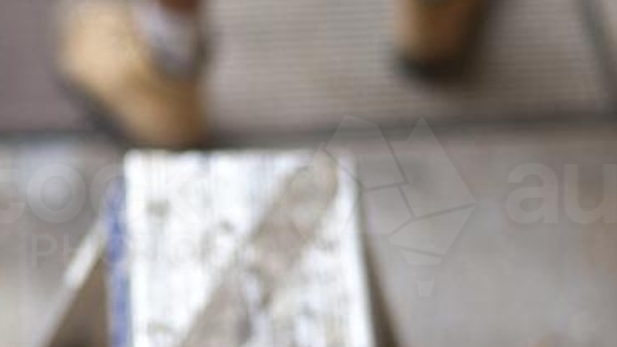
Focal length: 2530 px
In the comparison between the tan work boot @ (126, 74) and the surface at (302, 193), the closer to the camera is the surface at (302, 193).
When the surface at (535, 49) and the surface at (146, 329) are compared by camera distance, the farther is the surface at (535, 49).
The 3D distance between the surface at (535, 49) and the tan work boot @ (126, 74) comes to 0.59 meters.
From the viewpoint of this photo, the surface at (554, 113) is 3.55 meters away.
